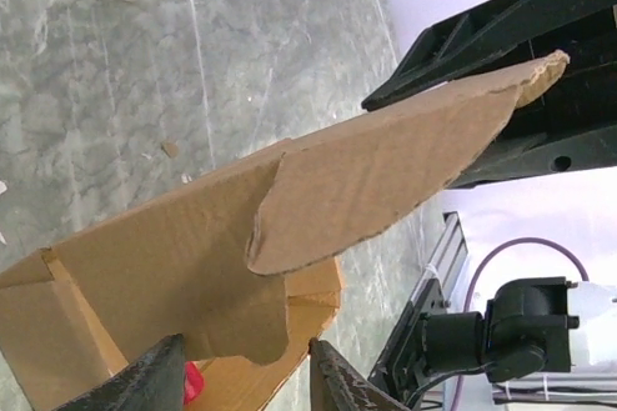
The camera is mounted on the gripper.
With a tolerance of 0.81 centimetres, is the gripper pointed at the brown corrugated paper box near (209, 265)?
No.
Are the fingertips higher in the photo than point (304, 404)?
Yes.
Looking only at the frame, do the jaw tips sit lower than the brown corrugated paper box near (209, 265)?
Yes.
